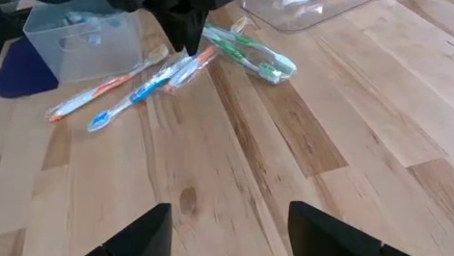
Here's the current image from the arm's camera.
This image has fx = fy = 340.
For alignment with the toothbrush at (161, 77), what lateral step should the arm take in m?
left 0.068 metres
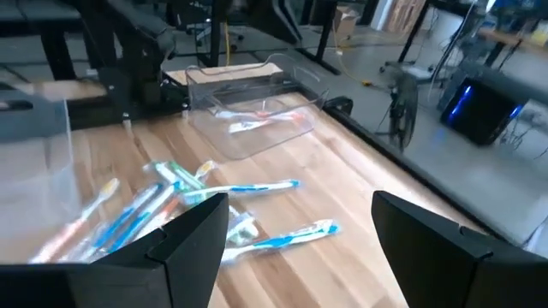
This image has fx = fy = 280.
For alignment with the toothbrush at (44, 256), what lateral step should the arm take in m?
left 0.259 metres
